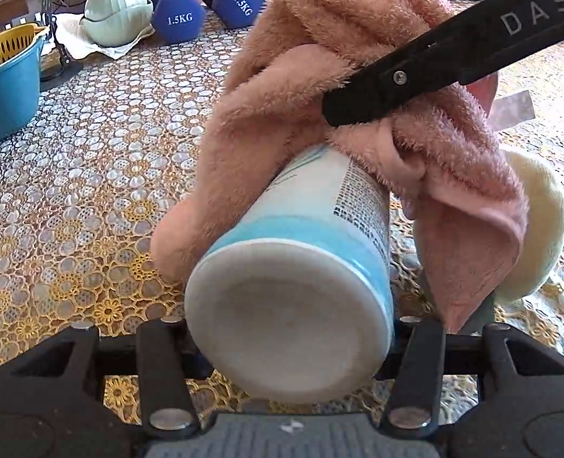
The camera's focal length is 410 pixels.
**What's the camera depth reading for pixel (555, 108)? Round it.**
31cm

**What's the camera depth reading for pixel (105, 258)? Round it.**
21cm

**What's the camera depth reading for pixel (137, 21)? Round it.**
43cm

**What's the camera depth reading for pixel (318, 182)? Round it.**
11cm

